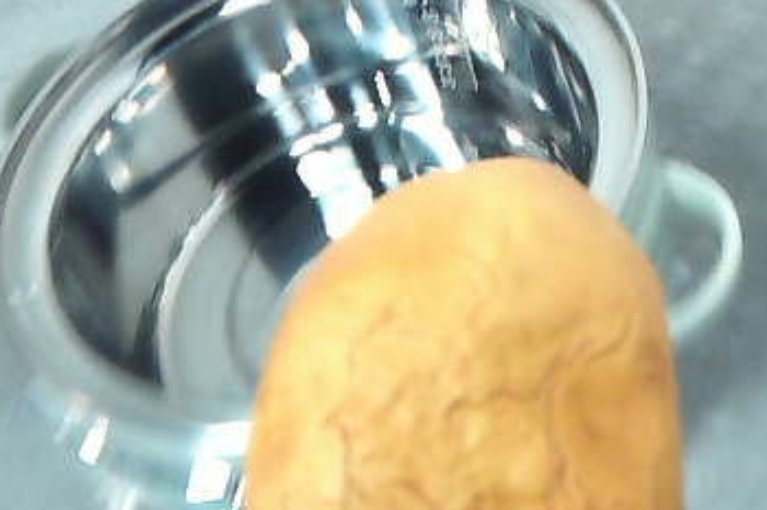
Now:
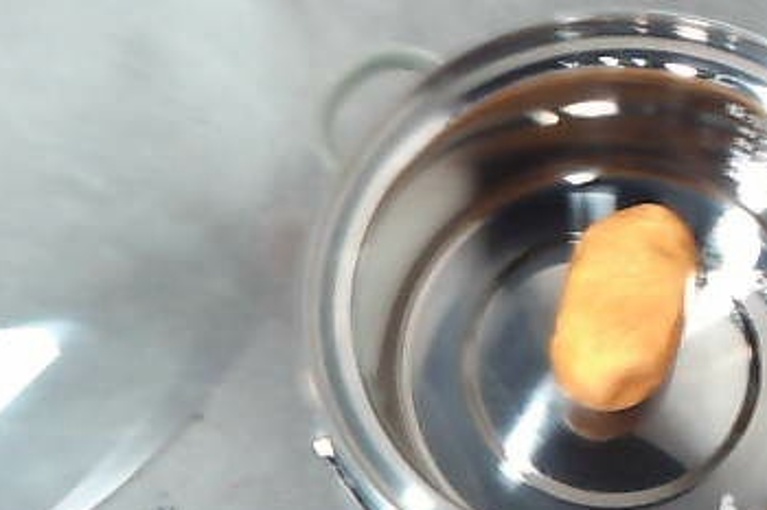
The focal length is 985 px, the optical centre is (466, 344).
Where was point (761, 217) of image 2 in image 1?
[467, 94]
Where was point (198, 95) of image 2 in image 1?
out of view
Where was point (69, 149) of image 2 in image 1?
out of view
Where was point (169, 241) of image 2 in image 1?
out of view
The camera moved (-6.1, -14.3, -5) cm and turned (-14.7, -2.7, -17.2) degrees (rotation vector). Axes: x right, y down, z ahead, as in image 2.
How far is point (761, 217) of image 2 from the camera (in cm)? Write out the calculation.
Same point in image 1: (467, 94)
Lens distortion: small
Corrected for the turn = (467, 94) rotated by (14.7, 2.7, 17.2) degrees = (638, -177)
Disparity in y = -177 - 217 = -394 px
Pixels from centre = -177 - 344 = -521 px
Depth = (focal length * move down - pixels from centre * move ahead) / disparity = (985 * (-14.3) - (-521) * (-5)) / (-394) = (-14085.5 - 2605) / (-394) = -16690.5 / (-394) = 42.4 cm
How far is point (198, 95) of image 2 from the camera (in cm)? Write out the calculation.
Same point in image 1: out of view, so can't triangulate
Depth by eye: about 57.8 cm
